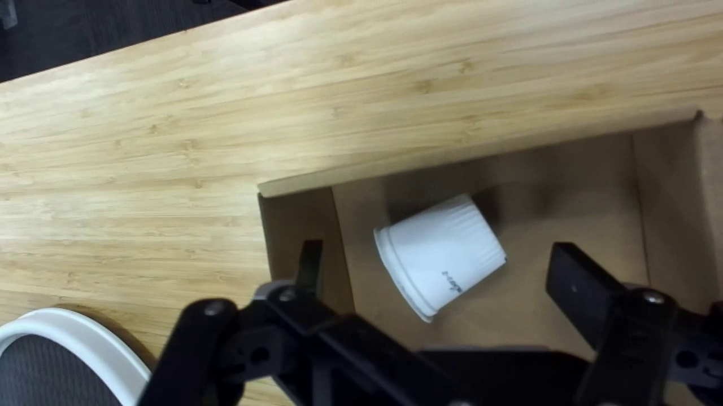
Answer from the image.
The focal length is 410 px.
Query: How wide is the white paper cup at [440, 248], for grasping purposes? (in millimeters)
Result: 47 mm.
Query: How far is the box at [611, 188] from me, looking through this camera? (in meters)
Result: 0.19 m.
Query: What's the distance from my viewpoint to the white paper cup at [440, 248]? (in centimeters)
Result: 18 cm.
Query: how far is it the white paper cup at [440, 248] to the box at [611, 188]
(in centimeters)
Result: 8 cm.
